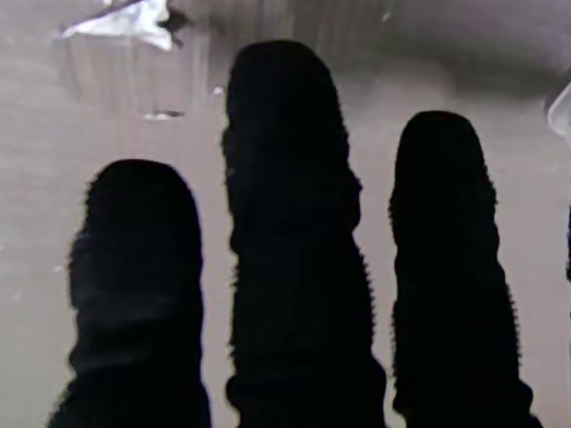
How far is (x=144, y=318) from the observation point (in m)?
0.10

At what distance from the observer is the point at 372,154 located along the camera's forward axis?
17.3cm

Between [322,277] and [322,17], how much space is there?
0.06 metres

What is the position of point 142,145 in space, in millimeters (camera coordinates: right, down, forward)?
(-32, -16, 172)

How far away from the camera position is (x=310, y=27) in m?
0.14

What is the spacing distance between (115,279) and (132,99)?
0.06m

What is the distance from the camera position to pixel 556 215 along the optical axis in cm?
20.2

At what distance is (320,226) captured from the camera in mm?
97

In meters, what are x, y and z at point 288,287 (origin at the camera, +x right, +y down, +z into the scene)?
(0.001, 0.010, 0.097)

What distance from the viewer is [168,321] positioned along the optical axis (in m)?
0.10

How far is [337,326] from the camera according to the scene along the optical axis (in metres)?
0.10

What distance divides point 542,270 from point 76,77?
0.17 meters

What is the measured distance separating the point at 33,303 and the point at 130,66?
0.13 m

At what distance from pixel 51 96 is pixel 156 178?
2.27 inches

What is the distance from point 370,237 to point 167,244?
0.11 m

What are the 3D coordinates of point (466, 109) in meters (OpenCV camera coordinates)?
(0.043, -0.025, 0.156)

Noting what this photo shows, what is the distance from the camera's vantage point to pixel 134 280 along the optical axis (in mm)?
105

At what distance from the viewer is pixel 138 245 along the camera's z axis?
4.17 inches

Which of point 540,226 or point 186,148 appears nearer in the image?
point 186,148
